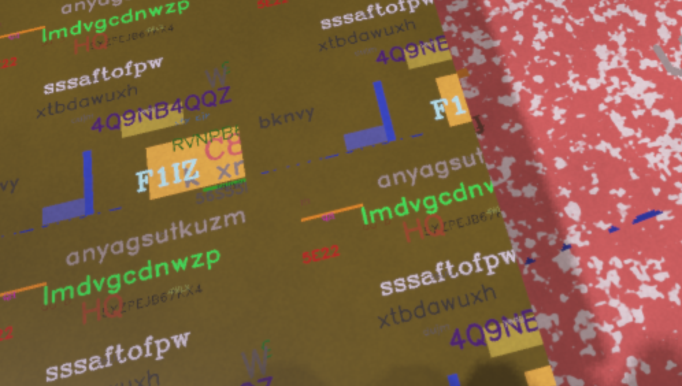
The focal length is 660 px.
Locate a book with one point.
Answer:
(185, 178)

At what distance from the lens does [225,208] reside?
0.458 feet

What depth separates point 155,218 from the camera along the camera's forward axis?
14.1 cm

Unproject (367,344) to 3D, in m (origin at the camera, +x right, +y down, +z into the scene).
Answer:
(0.005, 0.028, 0.124)

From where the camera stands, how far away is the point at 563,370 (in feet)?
0.445

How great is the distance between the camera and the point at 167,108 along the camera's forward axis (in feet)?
0.497

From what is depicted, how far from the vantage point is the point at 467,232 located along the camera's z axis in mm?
129

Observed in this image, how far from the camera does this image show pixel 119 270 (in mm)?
138

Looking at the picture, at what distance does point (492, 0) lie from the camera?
17.4 centimetres

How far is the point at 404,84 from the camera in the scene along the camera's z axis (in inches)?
5.68
